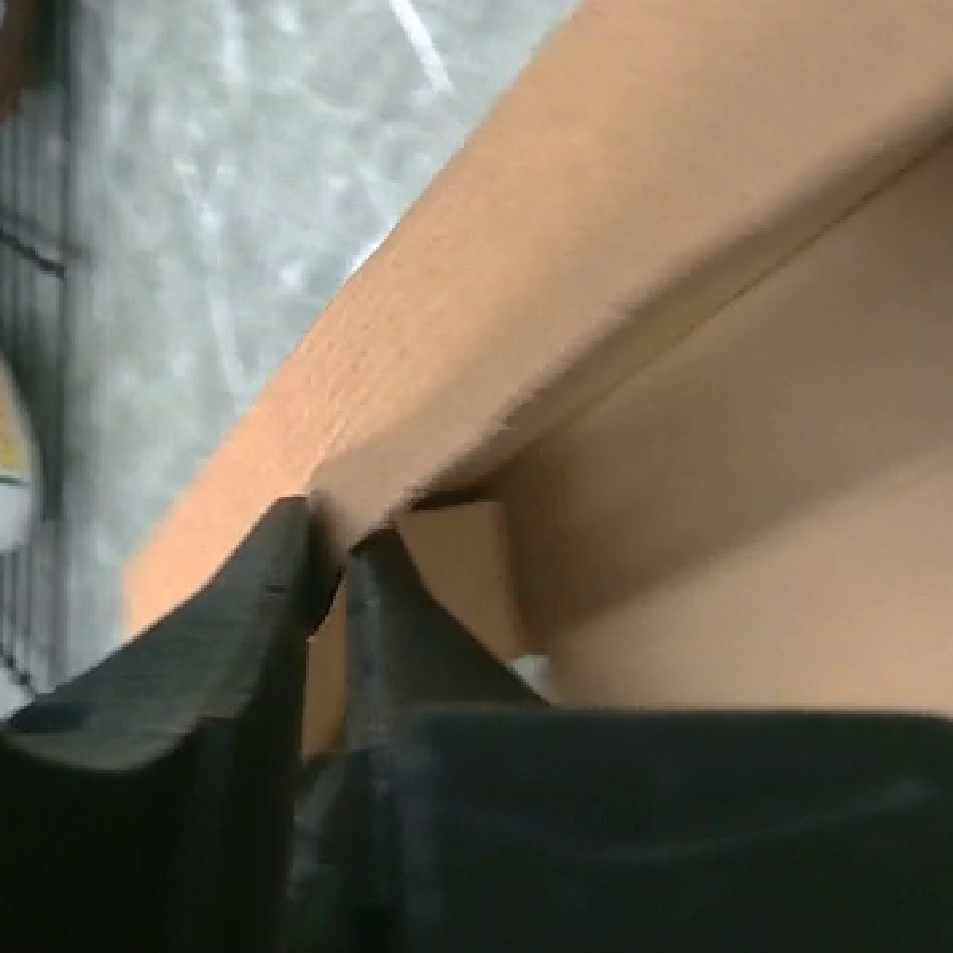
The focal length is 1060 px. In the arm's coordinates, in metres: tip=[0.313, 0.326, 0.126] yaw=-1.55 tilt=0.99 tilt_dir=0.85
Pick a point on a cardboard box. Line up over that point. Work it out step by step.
Cardboard box: pixel (795, 310)
Spot straight below the gripper: (742, 392)
Offset right in the picture ≈ 0.010 m
Offset up in the picture ≈ 0.019 m
Picture right, in the arm's axes = (cos(yaw), sin(yaw)) = (cos(-1.55), sin(-1.55)) = (0.021, -1.000)
Picture up, in the arm's axes = (-sin(yaw), cos(yaw)) = (1.000, 0.021)
Move = offset right · picture right + offset up · picture up = 0.010 · (0.021, -1.000) + 0.019 · (1.000, 0.021) = (0.019, -0.010) m
Goal = tip + move = (0.313, 0.326) + (0.019, -0.010) = (0.332, 0.316) m
Length of the move = √(0.019² + (-0.010)²) = 0.021 m
Lined up before the move (within 0.02 m)? 0.021 ≥ 0.02, so no
